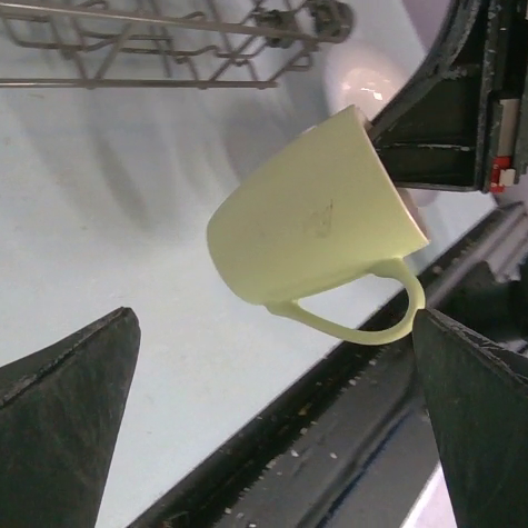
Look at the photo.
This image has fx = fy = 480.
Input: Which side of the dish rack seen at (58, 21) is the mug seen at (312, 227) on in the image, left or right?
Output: right
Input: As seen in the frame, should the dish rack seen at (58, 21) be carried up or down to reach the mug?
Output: down
